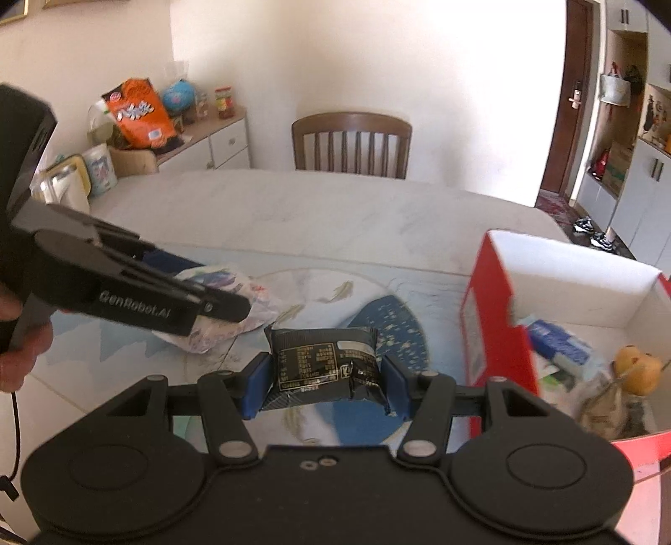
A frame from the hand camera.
Query: Which is at a greater distance from the camera, the spot at (298, 97) or the spot at (325, 300)?
Result: the spot at (298, 97)
Query: Measure the spot at (196, 130) to the spot at (127, 55), straight line.
Result: 46.3cm
Query: Answer this for the image: the spot at (573, 338) closer to the camera than the spot at (196, 130)?
Result: yep
Query: Need depth of the spot at (263, 375) from the camera.
Result: 11.4cm
Query: In three-dimensional space, how far apart are the spot at (263, 375) and the spot at (189, 45)?
Result: 149.1cm
